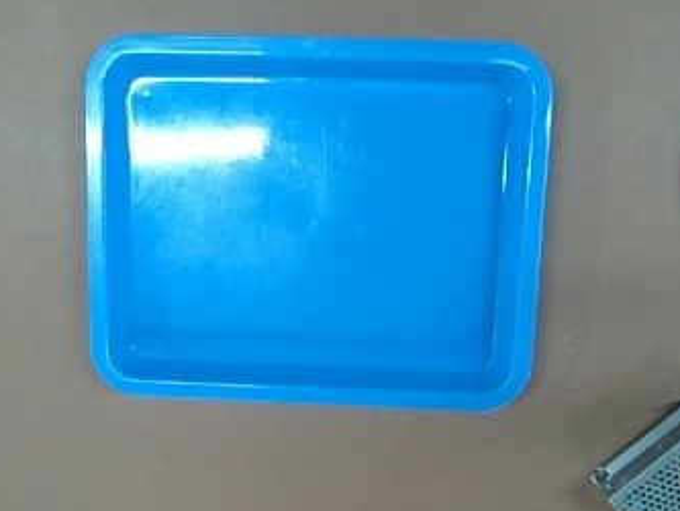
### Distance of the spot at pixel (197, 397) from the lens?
60.0 cm.

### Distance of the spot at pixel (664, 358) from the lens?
61.5 cm.

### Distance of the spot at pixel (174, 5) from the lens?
60.4 cm.

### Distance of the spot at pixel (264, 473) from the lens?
63.0 cm.

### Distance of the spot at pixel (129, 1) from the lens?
60.5 cm.

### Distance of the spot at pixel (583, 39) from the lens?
59.9 cm.

